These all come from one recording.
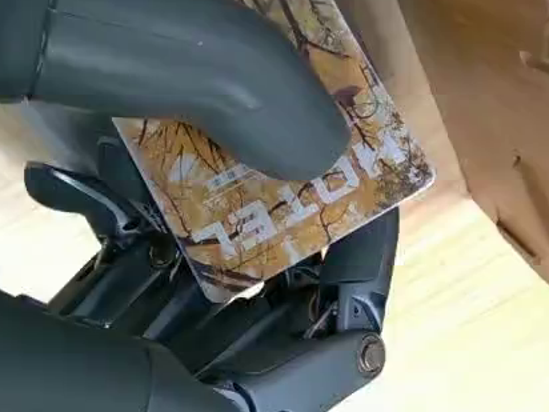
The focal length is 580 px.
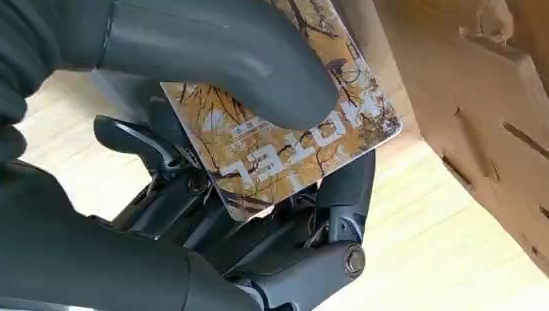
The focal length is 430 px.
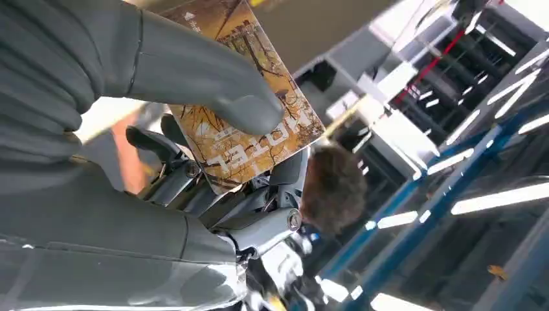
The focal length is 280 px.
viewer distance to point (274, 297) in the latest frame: 1663 mm.
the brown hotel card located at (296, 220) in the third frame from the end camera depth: 124 mm.
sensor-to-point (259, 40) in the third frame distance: 119 mm.
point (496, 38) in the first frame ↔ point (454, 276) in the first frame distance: 126 mm.
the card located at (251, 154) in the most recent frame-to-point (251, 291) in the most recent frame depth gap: 1552 mm.
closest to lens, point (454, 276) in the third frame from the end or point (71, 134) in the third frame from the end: Point (71, 134) in the third frame from the end.
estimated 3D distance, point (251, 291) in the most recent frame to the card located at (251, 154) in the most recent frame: 1752 mm.
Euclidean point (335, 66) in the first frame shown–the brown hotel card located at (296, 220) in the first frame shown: 34 mm.
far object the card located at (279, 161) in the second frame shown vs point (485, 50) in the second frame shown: The card located at (279, 161) in the second frame shown.
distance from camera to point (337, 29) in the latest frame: 375 mm.
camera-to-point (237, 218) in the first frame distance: 124 mm.
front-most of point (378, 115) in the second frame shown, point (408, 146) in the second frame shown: Point (378, 115) in the second frame shown.
